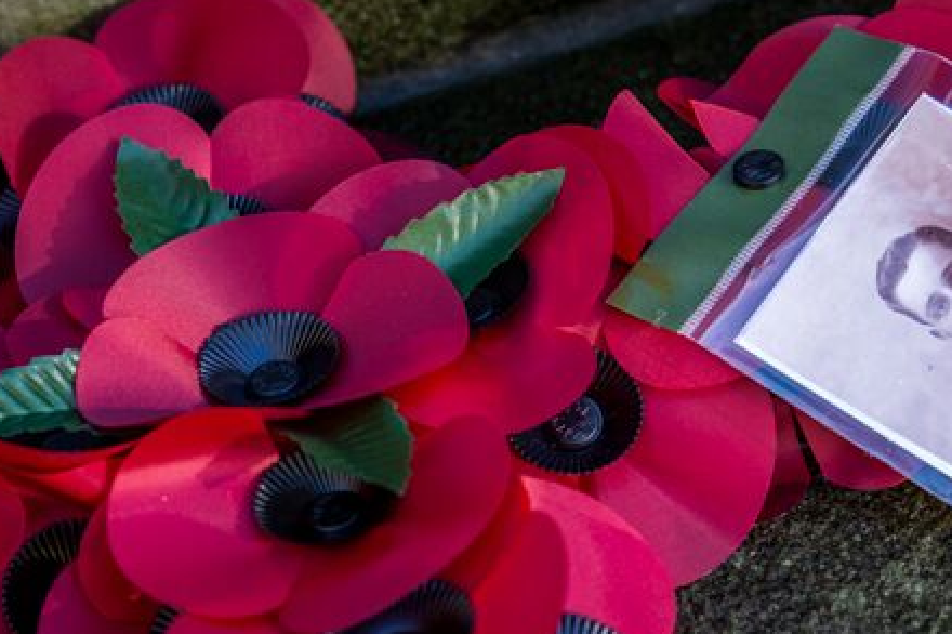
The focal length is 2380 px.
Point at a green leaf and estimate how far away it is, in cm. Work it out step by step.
Pixel: (481, 226)
Edges: (386, 247), (561, 182)
Size in pixels = √((561 - 386)² + (247 - 182)²) = 187 px
Real size ≈ 3.7 cm
Depth = focal length × real size / size in pixels = 2380 × 3.7 / 187 = 47.1 cm
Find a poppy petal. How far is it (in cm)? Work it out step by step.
Pixel: (234, 273)
Edges: (104, 308), (355, 243)
Size in pixels = √((355 - 104)² + (308 - 243)²) = 259 px
Real size ≈ 5.1 cm
Depth = focal length × real size / size in pixels = 2380 × 5.1 / 259 = 46.9 cm
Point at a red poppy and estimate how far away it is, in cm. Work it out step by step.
Pixel: (295, 520)
Edges: (109, 529), (494, 511)
Size in pixels = √((494 - 109)² + (529 - 511)²) = 385 px
Real size ≈ 7.1 cm
Depth = focal length × real size / size in pixels = 2380 × 7.1 / 385 = 43.9 cm
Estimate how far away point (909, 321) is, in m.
0.483
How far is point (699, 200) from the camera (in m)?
0.498
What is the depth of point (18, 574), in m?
0.456
